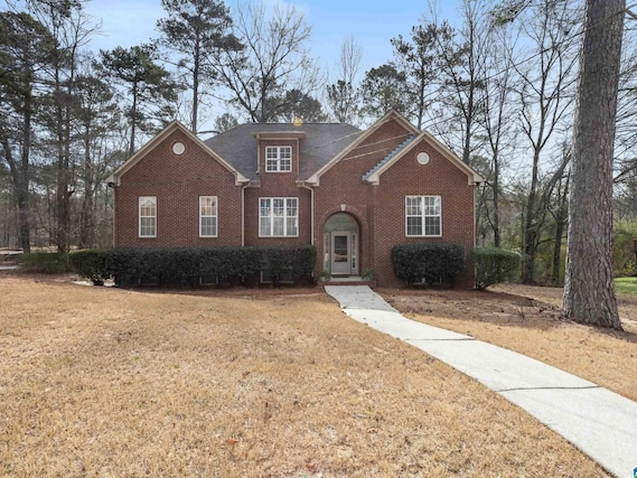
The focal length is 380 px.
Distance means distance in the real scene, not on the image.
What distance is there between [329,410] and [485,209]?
26.8m

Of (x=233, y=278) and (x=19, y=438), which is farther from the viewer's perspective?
(x=233, y=278)

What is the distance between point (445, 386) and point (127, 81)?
2736 cm

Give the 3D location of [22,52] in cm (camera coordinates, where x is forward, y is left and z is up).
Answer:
(1480, 1205, 762)

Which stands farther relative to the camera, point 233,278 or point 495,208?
point 495,208

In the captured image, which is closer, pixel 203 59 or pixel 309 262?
pixel 309 262

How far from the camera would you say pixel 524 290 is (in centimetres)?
1810

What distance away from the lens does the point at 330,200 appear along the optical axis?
15.8m

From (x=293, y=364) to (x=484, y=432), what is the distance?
2574 millimetres

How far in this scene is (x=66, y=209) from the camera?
791 inches

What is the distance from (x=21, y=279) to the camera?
13714mm

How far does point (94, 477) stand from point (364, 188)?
560 inches

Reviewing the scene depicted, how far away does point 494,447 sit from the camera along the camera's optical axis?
3.27 m

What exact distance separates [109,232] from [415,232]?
19.9 m

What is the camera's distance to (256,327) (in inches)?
294

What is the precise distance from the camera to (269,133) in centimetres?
1641

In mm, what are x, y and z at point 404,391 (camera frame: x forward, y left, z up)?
(4377, -990, -1757)

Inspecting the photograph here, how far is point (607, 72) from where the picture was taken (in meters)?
8.85

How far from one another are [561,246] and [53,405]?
29387mm

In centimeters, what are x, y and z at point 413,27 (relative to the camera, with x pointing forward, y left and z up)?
(2424, -605, 1351)

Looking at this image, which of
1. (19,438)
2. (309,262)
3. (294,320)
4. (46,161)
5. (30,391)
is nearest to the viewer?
(19,438)

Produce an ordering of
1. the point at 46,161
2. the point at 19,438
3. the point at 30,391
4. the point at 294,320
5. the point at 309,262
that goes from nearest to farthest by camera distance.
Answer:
the point at 19,438 → the point at 30,391 → the point at 294,320 → the point at 309,262 → the point at 46,161

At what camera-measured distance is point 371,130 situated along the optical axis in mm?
16310
